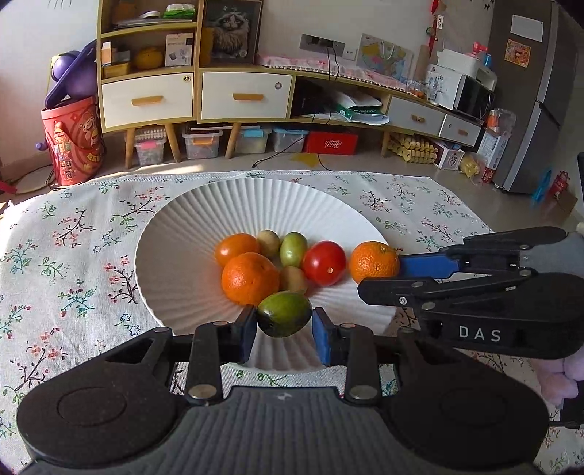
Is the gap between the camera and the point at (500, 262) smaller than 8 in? yes
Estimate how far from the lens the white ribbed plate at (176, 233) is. 21.7 cm
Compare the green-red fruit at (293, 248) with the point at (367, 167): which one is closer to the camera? the green-red fruit at (293, 248)
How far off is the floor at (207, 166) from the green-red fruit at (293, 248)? 95.8 cm
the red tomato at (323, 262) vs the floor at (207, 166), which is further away the floor
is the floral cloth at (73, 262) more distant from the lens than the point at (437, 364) yes
